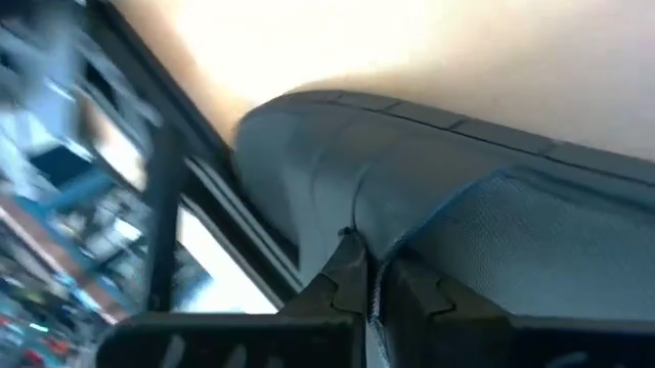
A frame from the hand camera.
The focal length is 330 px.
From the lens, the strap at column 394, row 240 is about 88mm away.
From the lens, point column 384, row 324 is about 75mm away.
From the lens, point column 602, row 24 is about 94mm away.
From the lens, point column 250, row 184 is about 191mm away.
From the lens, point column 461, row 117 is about 118mm away.
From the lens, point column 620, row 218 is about 85mm away.
